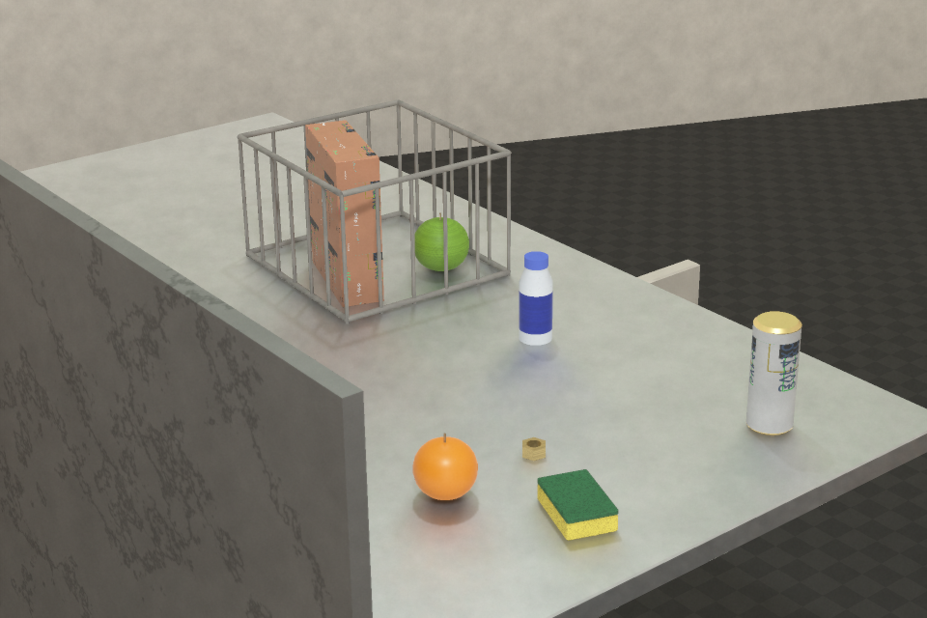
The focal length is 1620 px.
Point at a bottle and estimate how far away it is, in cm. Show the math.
Pixel: (536, 300)
Edges: (535, 345), (537, 251)
Apparent size = √((537 - 535)² + (345 - 251)²) = 94 px
True size ≈ 12.0 cm
Depth = focal length · true size / apparent size = 1620 · 12.0 / 94 = 206.8 cm
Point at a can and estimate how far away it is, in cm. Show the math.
Pixel: (773, 373)
Edges: (769, 435), (778, 312)
Apparent size = √((778 - 769)² + (435 - 312)²) = 123 px
True size ≈ 14.1 cm
Depth = focal length · true size / apparent size = 1620 · 14.1 / 123 = 185.7 cm
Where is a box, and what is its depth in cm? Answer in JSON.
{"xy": [345, 172], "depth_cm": 207.4}
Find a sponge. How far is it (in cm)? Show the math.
Pixel: (577, 504)
Edges: (545, 510), (609, 498)
Apparent size = √((609 - 545)² + (510 - 498)²) = 65 px
True size ≈ 6.7 cm
Depth = focal length · true size / apparent size = 1620 · 6.7 / 65 = 167.0 cm
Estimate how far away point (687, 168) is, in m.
5.04
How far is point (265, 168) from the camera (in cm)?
264.2
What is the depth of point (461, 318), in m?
2.12
